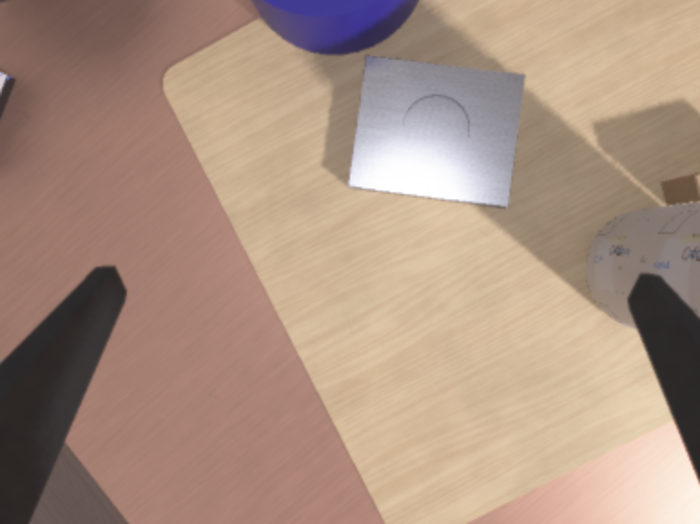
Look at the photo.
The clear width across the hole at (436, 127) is 1.4 in.
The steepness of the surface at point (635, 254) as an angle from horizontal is 90°.
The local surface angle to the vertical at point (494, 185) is 90°.
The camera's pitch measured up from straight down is 6°.
